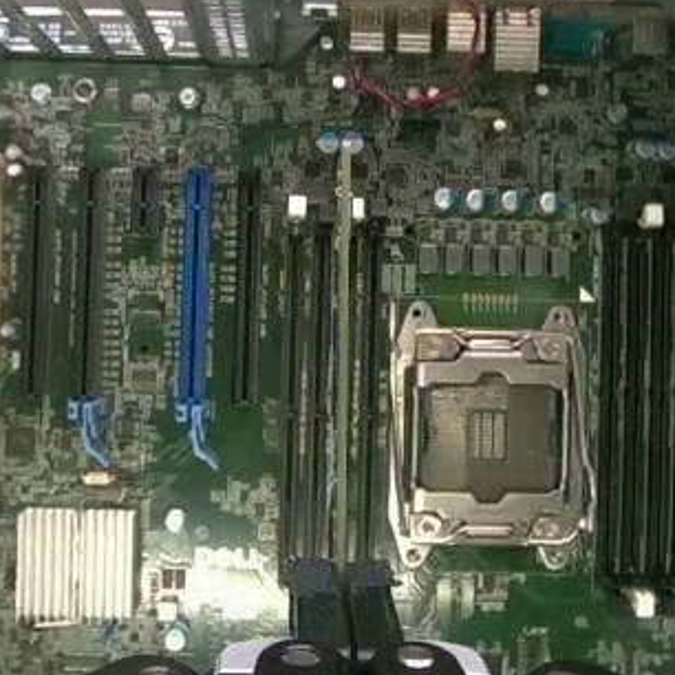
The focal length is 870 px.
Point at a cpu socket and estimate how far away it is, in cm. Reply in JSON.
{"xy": [490, 473], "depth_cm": 33.7}
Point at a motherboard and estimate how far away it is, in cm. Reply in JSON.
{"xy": [245, 320], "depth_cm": 33.8}
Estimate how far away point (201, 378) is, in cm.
33.3
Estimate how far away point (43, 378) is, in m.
0.33
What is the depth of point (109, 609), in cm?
32.9
